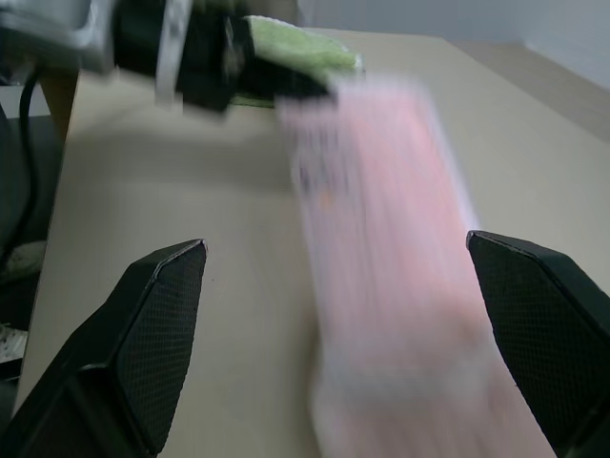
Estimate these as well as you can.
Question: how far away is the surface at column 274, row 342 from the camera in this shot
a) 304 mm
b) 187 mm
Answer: b

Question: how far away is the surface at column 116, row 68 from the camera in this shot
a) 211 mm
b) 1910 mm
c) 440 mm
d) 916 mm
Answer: a

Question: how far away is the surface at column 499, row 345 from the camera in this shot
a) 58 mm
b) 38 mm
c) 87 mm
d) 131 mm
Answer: c

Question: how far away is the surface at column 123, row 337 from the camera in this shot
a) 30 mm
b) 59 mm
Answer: b

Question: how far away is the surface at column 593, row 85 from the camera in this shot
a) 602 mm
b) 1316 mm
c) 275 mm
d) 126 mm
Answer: a

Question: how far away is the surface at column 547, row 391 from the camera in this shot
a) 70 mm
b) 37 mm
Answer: a

